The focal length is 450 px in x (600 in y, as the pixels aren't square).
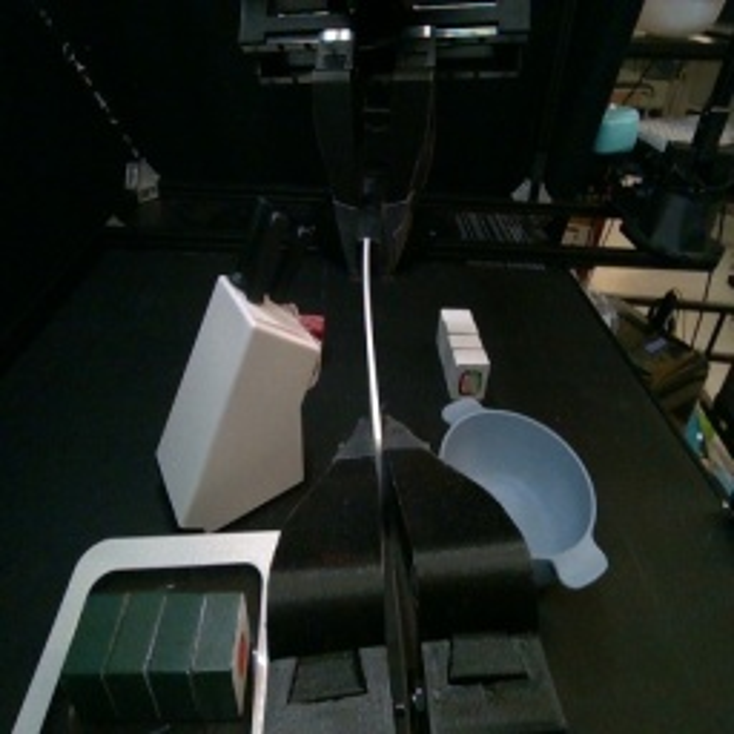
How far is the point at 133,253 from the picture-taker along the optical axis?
62.3 centimetres

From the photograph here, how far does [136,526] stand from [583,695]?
1.076 ft

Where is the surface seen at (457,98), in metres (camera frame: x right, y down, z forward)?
(0.139, -0.319, 0.701)

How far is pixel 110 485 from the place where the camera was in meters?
0.366

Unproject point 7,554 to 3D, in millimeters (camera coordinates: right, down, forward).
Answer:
(-262, 100, 322)

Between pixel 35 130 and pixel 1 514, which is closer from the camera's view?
pixel 1 514

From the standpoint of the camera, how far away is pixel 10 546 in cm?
32.7

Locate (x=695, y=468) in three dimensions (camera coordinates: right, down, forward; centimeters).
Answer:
(30.8, 7.0, 41.9)

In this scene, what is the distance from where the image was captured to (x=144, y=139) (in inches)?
29.09

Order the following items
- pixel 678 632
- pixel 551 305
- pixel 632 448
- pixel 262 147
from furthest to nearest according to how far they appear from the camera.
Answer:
pixel 262 147
pixel 551 305
pixel 632 448
pixel 678 632

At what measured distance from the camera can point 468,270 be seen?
25.55 inches

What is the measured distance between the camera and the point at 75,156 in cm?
58.6

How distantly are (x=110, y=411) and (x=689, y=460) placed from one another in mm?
552

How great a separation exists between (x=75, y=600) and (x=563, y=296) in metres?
0.591

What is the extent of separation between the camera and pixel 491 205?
74.1 cm

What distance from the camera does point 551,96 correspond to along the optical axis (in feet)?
2.232

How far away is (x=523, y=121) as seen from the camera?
715 millimetres

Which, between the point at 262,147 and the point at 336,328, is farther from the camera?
the point at 262,147

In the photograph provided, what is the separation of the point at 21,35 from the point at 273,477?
0.481 meters

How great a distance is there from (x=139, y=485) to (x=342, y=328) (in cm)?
25.3

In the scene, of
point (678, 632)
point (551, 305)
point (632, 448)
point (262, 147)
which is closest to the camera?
point (678, 632)

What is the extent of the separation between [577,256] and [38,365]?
699 mm

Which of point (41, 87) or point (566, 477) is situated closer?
point (566, 477)
